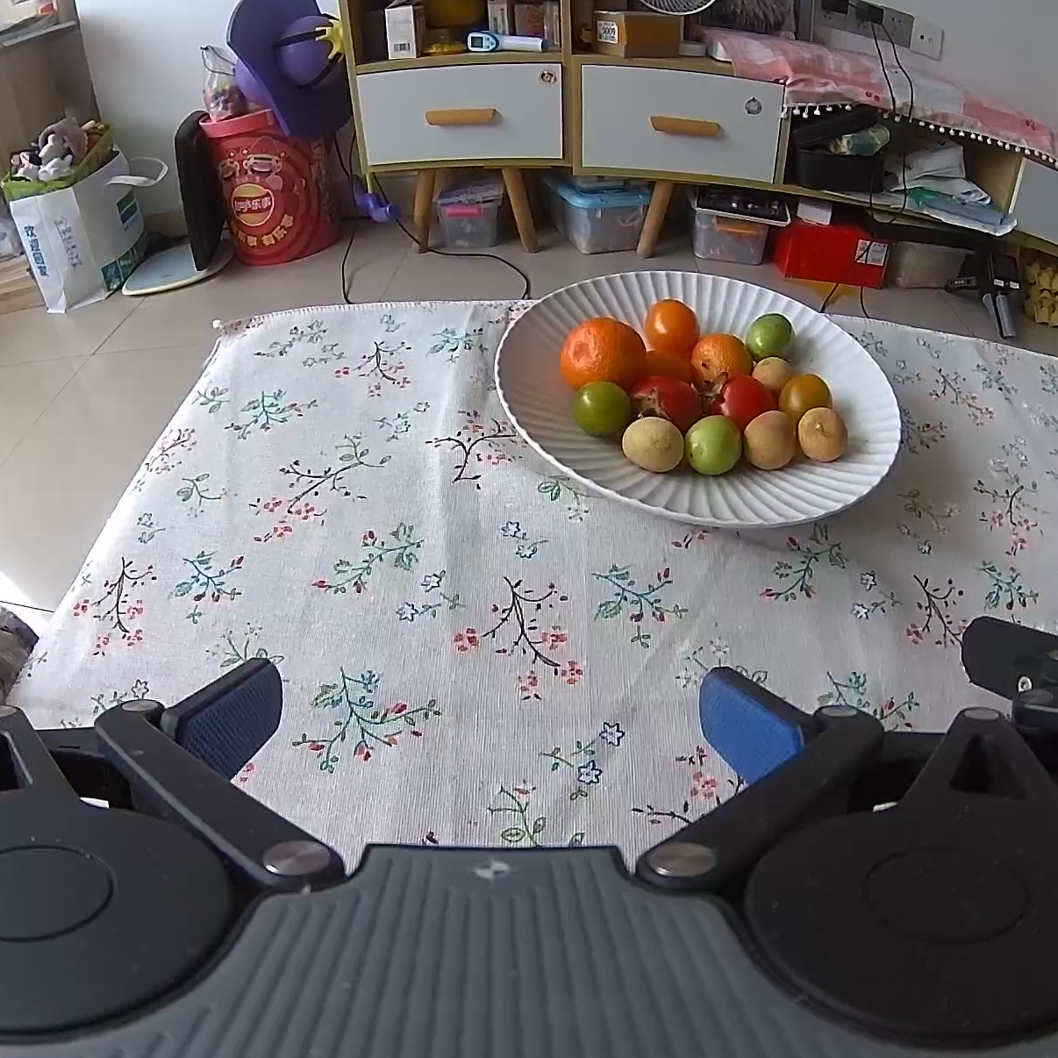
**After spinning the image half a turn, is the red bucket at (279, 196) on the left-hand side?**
no

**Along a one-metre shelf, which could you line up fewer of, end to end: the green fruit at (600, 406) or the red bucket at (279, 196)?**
the red bucket

